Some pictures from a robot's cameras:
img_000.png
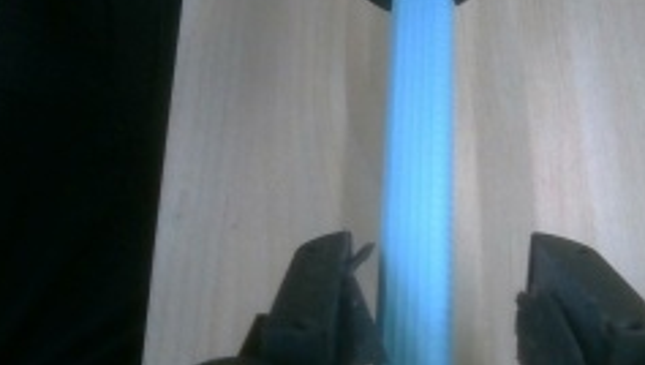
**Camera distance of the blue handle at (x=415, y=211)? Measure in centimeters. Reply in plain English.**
Roughly 10.7 cm.

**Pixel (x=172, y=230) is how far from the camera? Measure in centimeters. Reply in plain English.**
15.8 cm or so.

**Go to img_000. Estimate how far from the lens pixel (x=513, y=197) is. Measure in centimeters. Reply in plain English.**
About 14.5 cm from the camera.

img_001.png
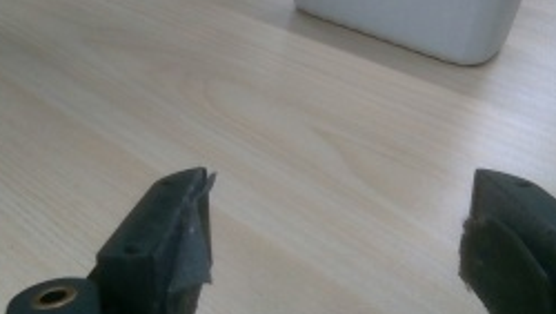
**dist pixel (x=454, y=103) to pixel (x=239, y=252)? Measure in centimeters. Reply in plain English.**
It comes to 15.3 cm.

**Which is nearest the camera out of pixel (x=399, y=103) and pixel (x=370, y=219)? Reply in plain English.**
Looks like pixel (x=370, y=219).

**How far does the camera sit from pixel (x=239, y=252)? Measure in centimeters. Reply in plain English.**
Depth: 17.0 cm.

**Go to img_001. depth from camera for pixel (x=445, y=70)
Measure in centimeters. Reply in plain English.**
28.8 cm.

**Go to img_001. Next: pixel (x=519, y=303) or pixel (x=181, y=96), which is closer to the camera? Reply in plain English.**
Going with pixel (x=519, y=303).

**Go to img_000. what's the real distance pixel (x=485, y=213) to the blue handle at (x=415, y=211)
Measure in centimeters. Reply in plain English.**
The distance is about 4.5 cm.

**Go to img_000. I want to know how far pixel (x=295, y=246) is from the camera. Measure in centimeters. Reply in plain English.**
It's roughly 15.0 cm from the lens.

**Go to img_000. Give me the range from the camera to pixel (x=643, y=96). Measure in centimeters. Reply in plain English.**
Around 15.0 cm.

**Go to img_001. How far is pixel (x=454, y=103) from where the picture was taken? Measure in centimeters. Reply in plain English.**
Depth: 25.8 cm.

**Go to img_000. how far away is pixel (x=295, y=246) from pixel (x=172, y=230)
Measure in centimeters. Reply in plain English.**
It comes to 3.3 cm.

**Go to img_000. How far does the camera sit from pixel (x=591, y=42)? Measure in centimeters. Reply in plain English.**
It's 15.8 cm away.

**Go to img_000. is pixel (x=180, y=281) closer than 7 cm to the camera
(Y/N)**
N

